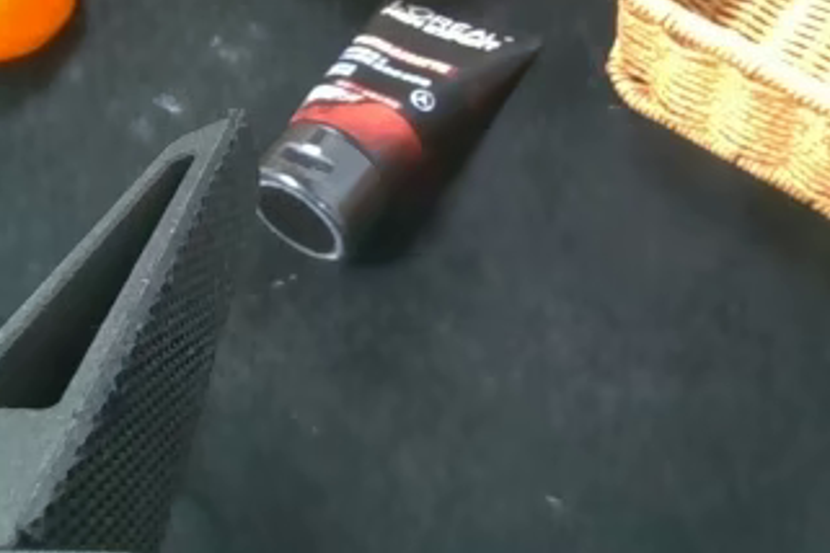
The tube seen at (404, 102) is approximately 5 cm in width.
